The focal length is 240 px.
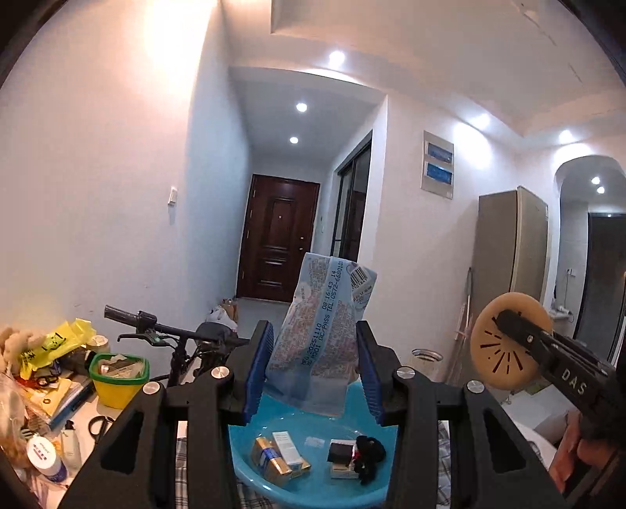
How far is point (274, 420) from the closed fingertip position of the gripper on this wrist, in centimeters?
40.6

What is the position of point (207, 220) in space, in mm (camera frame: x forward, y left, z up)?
(1873, 890, 374)

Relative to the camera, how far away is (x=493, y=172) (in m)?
1.672

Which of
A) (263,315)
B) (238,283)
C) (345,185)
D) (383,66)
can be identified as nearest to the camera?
(383,66)

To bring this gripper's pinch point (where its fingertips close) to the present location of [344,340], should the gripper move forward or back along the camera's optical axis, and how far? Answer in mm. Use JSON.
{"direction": "back", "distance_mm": 26}

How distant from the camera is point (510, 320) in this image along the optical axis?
5.29 inches

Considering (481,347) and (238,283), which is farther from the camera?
(238,283)

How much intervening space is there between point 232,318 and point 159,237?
177.8cm

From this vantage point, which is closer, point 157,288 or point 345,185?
point 157,288

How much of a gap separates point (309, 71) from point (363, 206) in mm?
1392

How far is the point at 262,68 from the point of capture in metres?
1.344

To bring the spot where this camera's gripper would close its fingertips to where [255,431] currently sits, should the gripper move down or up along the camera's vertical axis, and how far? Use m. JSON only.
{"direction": "down", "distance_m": 0.276}

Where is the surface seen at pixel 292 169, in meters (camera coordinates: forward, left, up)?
(4.000, 0.367, 1.667)

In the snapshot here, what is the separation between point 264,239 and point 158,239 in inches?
121.14

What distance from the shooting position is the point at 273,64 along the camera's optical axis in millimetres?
1327

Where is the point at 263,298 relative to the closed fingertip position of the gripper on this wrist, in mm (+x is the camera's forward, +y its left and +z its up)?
(4058, 870, -576)

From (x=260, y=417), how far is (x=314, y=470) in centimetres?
14.8

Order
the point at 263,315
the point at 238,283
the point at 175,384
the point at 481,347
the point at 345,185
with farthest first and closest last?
1. the point at 238,283
2. the point at 263,315
3. the point at 345,185
4. the point at 175,384
5. the point at 481,347

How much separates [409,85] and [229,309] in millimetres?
2904

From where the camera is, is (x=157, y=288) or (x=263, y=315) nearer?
(x=157, y=288)

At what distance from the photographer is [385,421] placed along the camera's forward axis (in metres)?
0.064

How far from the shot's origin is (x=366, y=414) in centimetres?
42.0

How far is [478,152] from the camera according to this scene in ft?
5.349

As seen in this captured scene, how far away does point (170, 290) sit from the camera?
4.169 ft

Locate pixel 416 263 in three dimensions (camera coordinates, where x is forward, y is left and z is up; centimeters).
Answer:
(162.8, -74.5, 0.9)

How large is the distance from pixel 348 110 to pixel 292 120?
717mm

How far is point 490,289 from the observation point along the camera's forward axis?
4.780ft
